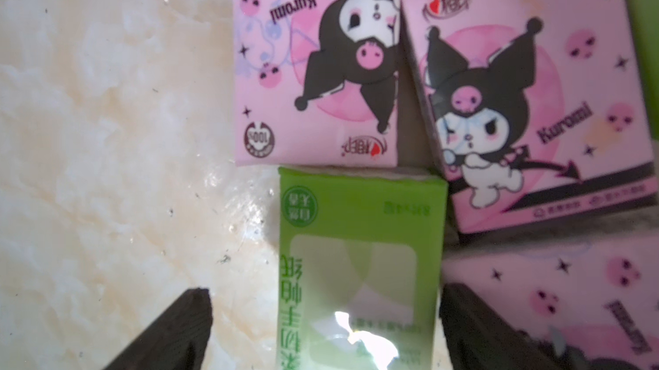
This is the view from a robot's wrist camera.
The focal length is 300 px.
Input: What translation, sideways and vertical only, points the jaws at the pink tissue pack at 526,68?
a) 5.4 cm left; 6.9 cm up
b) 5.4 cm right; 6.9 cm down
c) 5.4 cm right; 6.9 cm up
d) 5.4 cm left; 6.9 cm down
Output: c
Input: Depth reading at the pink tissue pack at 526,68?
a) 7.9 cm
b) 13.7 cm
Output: a
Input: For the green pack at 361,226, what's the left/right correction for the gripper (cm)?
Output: 1.2 cm right
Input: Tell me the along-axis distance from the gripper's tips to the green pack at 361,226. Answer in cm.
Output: 0.8 cm
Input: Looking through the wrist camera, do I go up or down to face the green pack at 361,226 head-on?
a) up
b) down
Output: a
